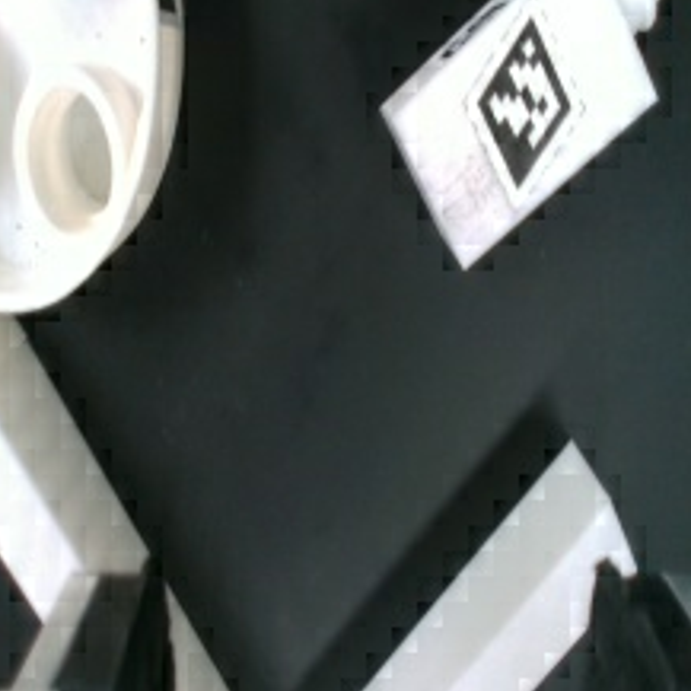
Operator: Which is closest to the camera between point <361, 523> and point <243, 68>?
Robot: point <243, 68>
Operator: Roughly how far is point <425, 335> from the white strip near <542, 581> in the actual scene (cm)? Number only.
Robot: 6.6
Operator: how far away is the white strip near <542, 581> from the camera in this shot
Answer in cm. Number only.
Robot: 18.4
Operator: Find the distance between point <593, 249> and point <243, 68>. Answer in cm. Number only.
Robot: 13.7
